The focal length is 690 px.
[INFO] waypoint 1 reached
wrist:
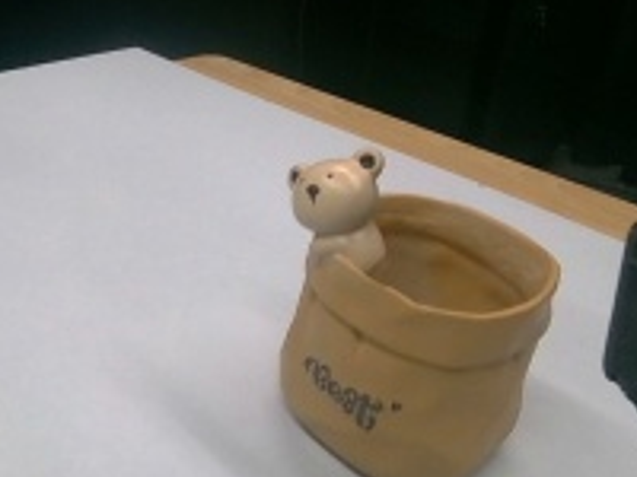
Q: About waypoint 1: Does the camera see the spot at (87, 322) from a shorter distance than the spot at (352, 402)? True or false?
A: False.
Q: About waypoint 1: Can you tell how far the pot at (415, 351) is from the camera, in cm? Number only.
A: 21.1
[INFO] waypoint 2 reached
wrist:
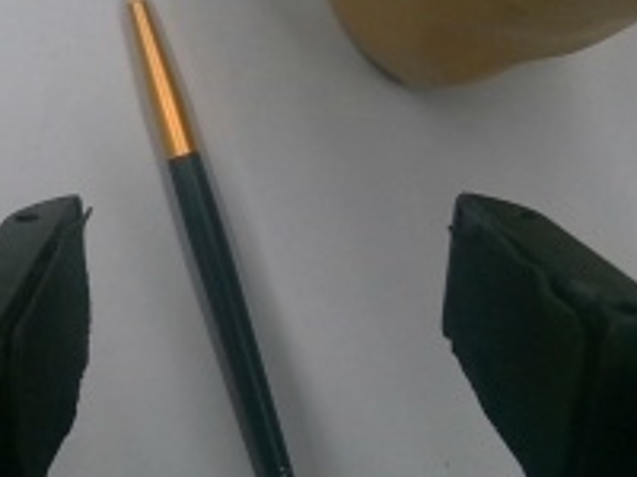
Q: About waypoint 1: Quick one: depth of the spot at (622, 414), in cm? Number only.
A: 29.5
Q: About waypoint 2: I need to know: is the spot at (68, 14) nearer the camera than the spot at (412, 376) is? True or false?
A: True.
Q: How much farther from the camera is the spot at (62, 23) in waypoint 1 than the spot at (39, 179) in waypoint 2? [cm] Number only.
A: 85.0
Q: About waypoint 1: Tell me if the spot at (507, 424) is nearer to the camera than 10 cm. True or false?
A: False.
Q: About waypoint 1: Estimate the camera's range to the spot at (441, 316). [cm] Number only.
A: 20.4
